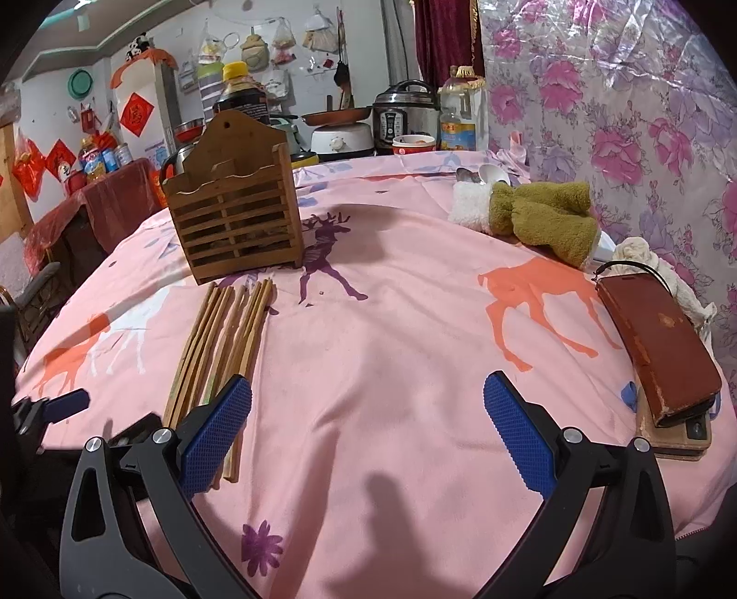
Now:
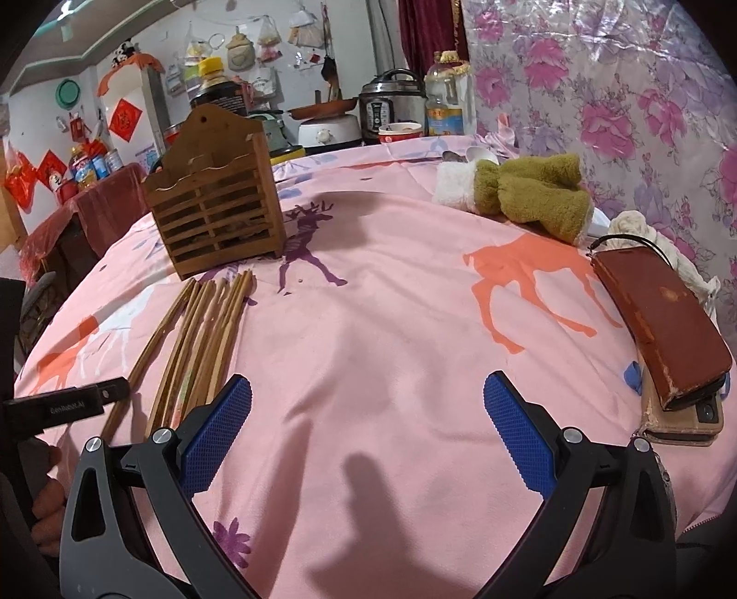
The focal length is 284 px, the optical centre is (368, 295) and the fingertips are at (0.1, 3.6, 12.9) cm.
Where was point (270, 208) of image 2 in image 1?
[292, 220]
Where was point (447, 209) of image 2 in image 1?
[462, 228]
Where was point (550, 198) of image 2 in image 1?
[561, 224]
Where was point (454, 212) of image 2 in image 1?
[469, 232]
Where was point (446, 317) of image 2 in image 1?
[462, 335]
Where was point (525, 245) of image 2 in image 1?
[535, 268]
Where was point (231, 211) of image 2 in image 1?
[253, 220]
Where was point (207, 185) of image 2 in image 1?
[230, 192]
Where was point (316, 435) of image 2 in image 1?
[343, 442]
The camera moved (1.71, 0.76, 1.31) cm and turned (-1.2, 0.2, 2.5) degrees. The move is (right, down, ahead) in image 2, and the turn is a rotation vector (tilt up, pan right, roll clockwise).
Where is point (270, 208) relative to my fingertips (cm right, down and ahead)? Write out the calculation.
Same point in image 1: (292, 220)
Lens distortion: too large to triangulate
Depth by eye ≈ 27.9 cm
Right of the camera ≈ -10.5 cm
Down from the camera ≈ -9.2 cm
From the fingertips = (right, down, depth) - fingertips = (-10.5, -9.2, 27.9) - (0.1, 3.6, 12.9) = (-10.6, -12.8, 15.0) cm
If I closed now, would that point be between the fingertips? no
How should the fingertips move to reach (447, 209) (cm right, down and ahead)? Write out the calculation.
Same point in image 1: (462, 228)
Lens distortion: too large to triangulate
Depth by eye ≈ 30.3 cm
Right of the camera ≈ 8.9 cm
Down from the camera ≈ -9.7 cm
From the fingertips = (right, down, depth) - fingertips = (8.9, -9.7, 30.3) - (0.1, 3.6, 12.9) = (8.8, -13.3, 17.4) cm
If I closed now, would that point be between the fingertips? no
